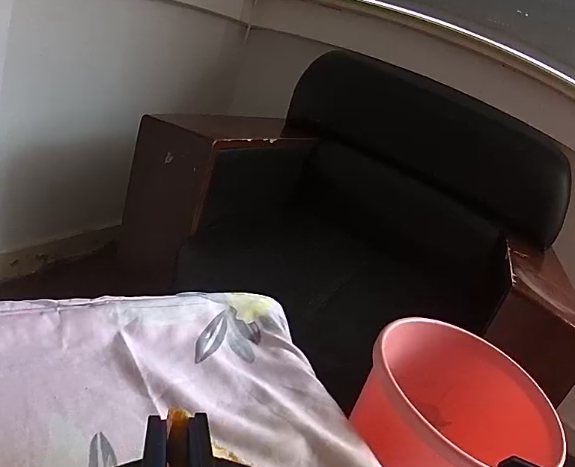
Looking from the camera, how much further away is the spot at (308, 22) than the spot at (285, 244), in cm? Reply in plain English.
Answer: 45.6 centimetres.
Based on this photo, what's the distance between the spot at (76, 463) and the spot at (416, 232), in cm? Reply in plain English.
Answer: 99.2 centimetres or so.
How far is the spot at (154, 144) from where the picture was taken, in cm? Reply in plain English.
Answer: Depth: 85.8 centimetres.
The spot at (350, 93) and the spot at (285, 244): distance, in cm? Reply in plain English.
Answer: Around 52.9 centimetres, point to point.
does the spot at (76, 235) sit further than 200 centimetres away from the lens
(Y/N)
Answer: N
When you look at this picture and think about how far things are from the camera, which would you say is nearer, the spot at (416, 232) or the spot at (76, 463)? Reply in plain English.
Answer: The spot at (76, 463), by the look of it.
